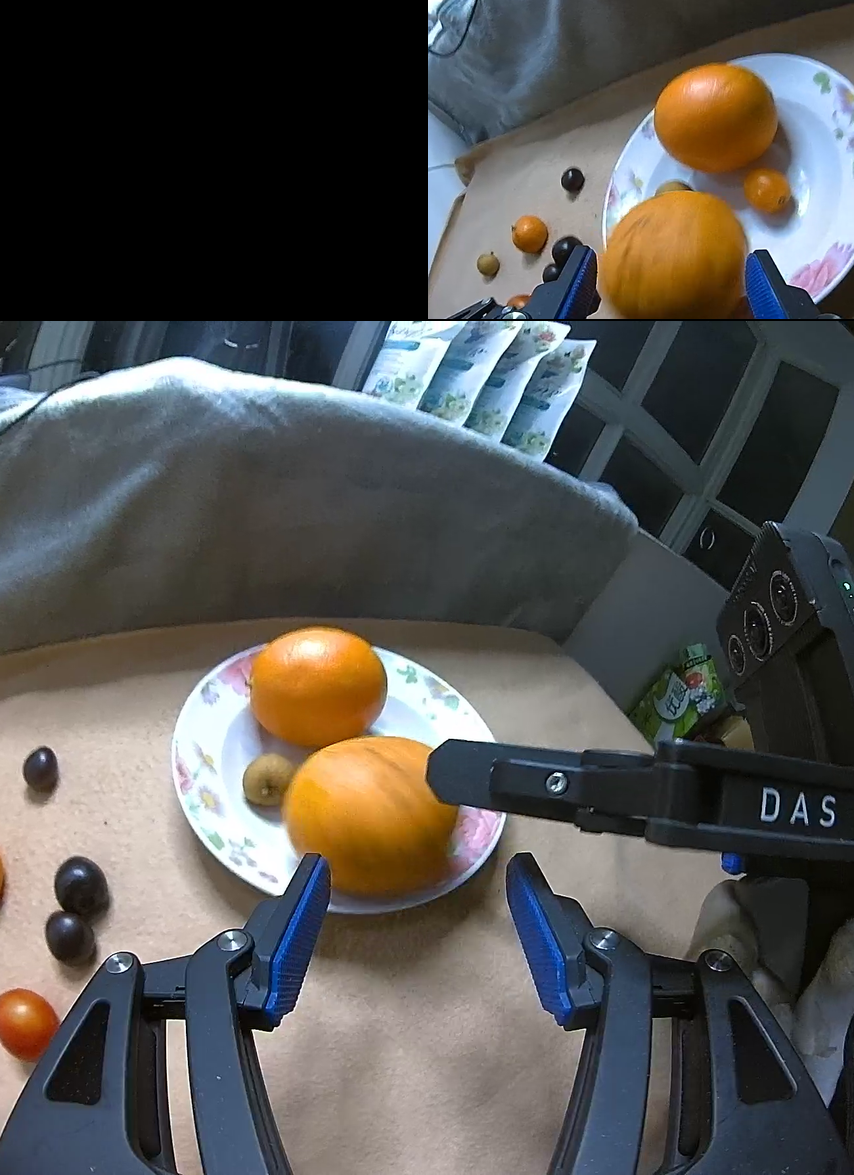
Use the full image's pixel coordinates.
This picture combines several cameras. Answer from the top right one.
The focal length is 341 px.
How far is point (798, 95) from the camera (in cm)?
19.5
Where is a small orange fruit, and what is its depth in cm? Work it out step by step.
Location: (767, 189)
Endpoints: (767, 168), (767, 214)
Span in the image = 214 - 168 = 46 px
Actual span ≈ 2.5 cm
Depth = focal length · actual span / span in the image = 341 · 2.5 / 46 = 18.5 cm
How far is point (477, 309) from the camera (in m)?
0.158
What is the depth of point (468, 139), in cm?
50.6
